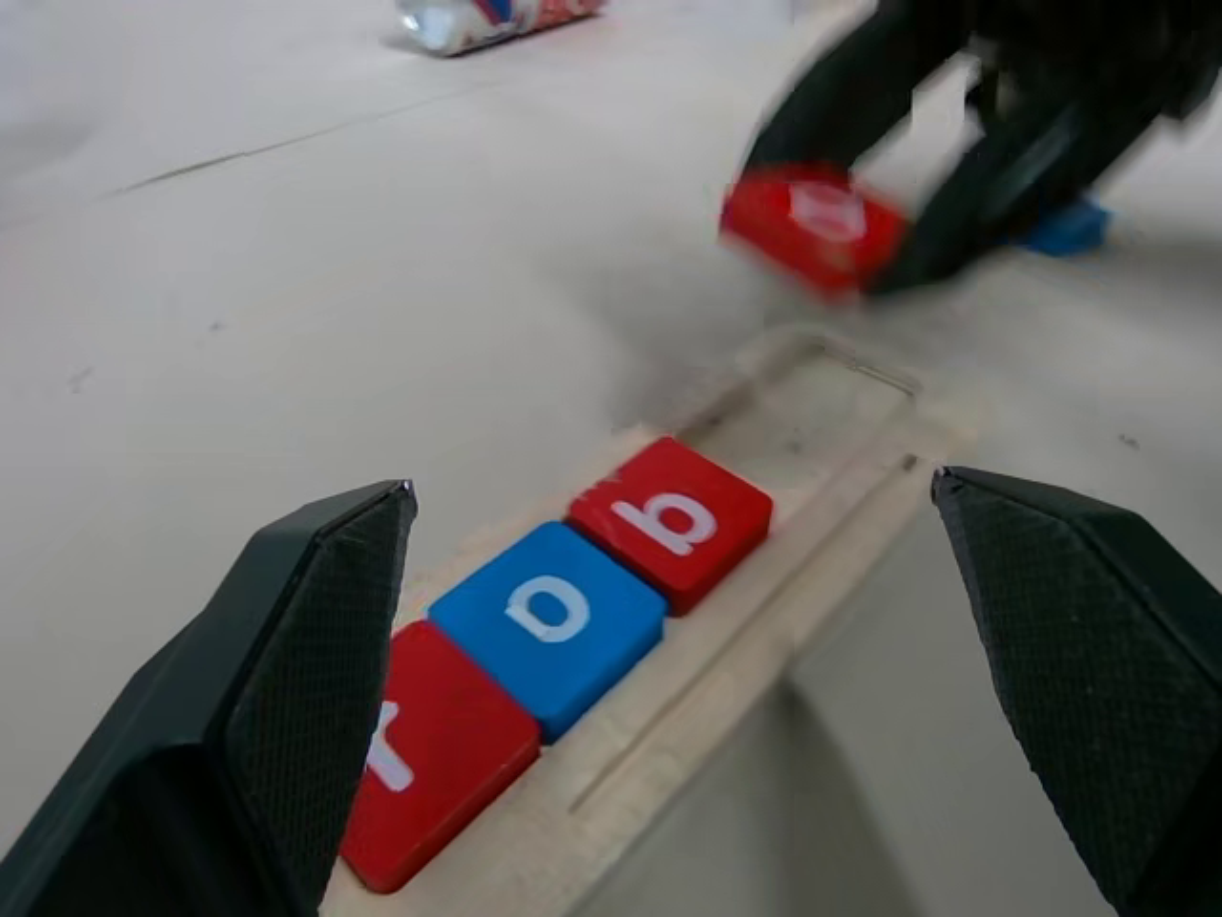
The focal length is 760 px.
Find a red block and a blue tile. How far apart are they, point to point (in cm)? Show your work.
Red block: at (673, 514), depth ≈ 14.5 cm
Blue tile: at (554, 619), depth ≈ 12.7 cm
Difference across the image ≈ 2.7 cm
Depth difference = 14.5 − 12.7 = 1.8 cm
Straight-line distance = √(difference across the image² + depth difference²) = √(2.7² + 1.8²) = 3.2 cm
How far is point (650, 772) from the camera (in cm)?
11.5
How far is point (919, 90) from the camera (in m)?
0.180
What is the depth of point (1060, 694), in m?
0.076
